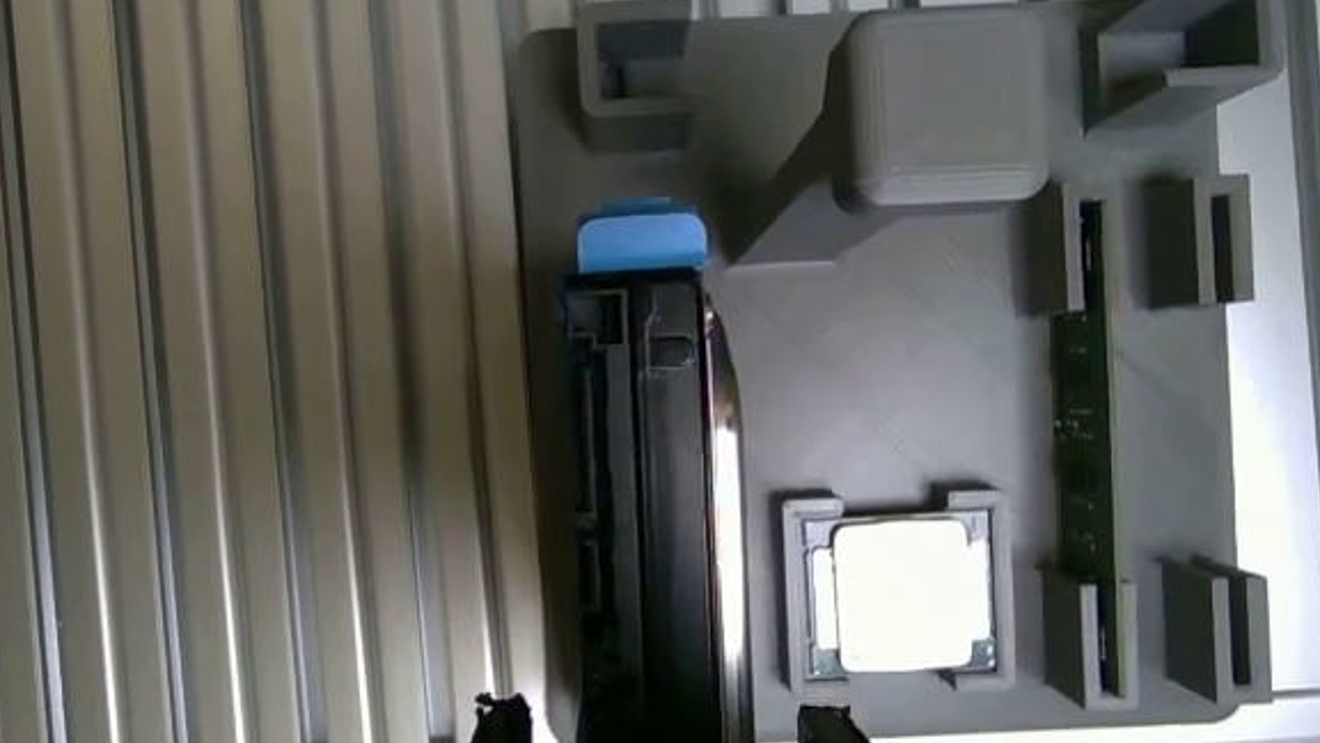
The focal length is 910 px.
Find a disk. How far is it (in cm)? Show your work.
Position in the image: (651, 496)
Opposite edges: (580, 587), (745, 580)
Apparent size = √((745 - 580)² + (587 - 580)²) = 165 px
Real size ≈ 2.2 cm
Distance = focal length × real size / apparent size = 910 × 2.2 / 165 = 12.1 cm
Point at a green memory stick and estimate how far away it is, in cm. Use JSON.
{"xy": [1085, 425], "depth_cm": 25.0}
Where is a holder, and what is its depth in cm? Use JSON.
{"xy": [892, 347], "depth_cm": 26.3}
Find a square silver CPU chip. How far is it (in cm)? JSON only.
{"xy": [910, 597], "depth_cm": 25.3}
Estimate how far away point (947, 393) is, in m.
0.26
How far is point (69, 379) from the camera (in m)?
0.28
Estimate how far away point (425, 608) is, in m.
0.28
